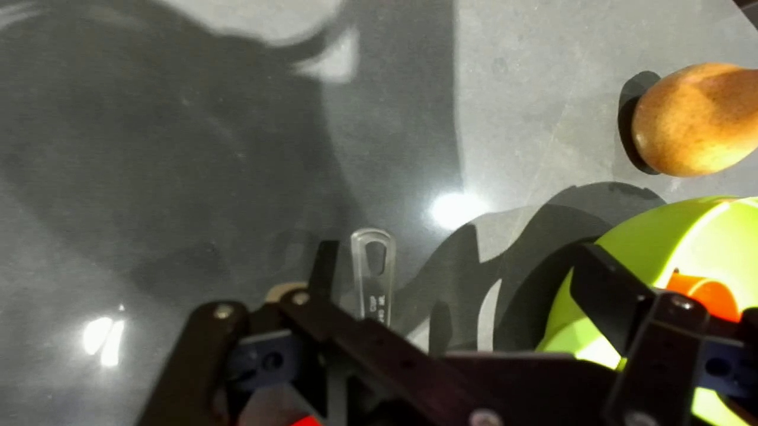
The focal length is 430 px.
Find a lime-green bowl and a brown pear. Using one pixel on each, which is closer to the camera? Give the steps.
Lime-green bowl: pixel (640, 242), depth ≈ 19.7 cm
Brown pear: pixel (692, 121), depth ≈ 24.9 cm
Comparison: 19.7 < 24.9
Closer: lime-green bowl
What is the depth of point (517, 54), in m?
0.261
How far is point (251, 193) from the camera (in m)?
0.197
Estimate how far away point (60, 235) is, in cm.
16.8
